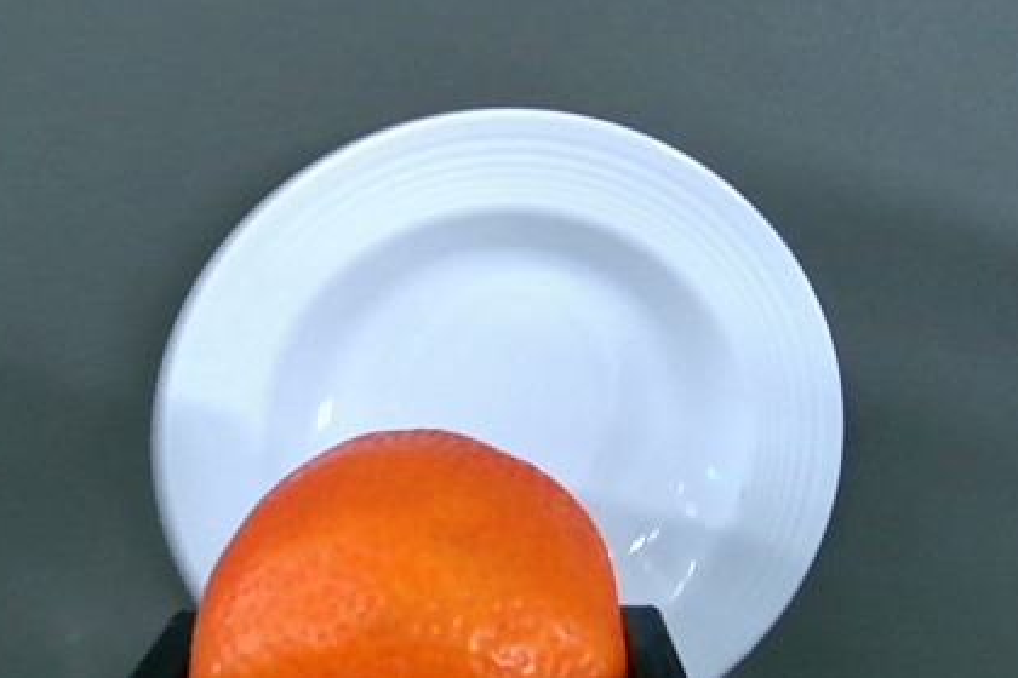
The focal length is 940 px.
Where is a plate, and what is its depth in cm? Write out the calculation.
Pixel: (546, 286)
Endpoints: (179, 317), (839, 440)
Apparent span = √((839 − 179)² + (440 − 317)²) = 671 px
Physical span ≈ 22.0 cm
Depth = focal length × physical span / apparent span = 940 × 22.0 / 671 = 30.8 cm
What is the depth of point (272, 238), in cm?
28.8
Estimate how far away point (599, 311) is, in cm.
31.3
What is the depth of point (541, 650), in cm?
12.2
